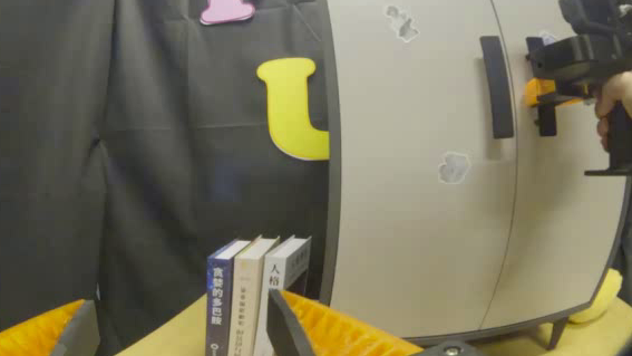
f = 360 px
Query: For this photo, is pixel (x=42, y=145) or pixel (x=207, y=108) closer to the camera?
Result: Should be pixel (x=42, y=145).
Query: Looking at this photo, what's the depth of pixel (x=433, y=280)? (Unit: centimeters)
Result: Maybe 51.0 centimetres.
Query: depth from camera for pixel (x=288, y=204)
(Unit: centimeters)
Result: Depth: 102.2 centimetres.
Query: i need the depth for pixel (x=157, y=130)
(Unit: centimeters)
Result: The depth is 100.3 centimetres.
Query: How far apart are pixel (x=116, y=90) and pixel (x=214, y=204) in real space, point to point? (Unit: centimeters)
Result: Roughly 53.2 centimetres.
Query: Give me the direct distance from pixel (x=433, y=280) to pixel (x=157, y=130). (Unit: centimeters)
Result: ~90.1 centimetres
